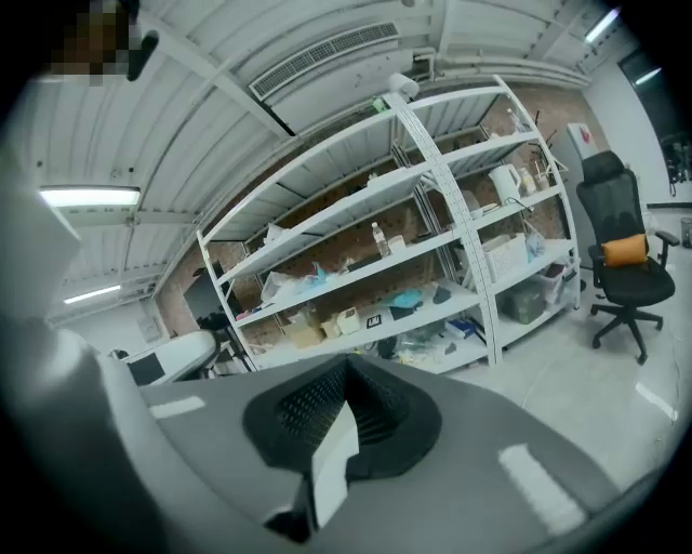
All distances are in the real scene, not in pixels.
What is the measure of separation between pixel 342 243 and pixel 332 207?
68.8 cm

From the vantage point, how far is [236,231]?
4.675 feet

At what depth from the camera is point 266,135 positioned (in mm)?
1463

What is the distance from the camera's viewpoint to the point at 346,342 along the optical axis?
1077mm

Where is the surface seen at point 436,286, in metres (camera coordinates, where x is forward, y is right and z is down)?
(1.243, 0.718, 0.094)

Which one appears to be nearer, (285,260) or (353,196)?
(353,196)

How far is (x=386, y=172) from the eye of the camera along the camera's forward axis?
4.420 feet

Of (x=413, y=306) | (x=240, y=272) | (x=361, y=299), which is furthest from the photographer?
(x=361, y=299)

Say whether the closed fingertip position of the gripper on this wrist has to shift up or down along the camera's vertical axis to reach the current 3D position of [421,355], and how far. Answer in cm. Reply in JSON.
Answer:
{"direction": "down", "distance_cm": 54.5}

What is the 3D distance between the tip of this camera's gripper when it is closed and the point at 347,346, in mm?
1028

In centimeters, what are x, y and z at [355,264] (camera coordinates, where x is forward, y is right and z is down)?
(99.2, 4.2, -6.2)

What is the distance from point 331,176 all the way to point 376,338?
1368 mm

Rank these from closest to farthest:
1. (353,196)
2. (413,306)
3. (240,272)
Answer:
(353,196)
(413,306)
(240,272)

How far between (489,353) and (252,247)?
8.153 feet

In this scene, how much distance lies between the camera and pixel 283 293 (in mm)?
1196

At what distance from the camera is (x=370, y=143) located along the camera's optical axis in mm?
1027

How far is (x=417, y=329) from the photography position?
1.278 meters

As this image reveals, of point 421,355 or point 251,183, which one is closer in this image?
point 421,355

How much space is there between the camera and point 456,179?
1228 mm

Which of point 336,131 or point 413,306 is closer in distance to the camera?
point 413,306

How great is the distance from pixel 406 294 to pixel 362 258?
63.9 centimetres

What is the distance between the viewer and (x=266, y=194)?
3.675 feet

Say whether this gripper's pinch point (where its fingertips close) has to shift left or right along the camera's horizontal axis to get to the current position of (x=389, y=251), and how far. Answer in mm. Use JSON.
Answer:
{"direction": "right", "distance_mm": 259}

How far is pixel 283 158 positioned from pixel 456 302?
216.2 cm

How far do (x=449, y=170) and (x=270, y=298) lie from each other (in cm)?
147.9

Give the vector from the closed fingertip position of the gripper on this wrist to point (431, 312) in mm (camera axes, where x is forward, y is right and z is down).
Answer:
(824, 521, 177)

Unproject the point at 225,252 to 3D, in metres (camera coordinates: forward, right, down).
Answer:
(1.963, -1.710, -0.308)
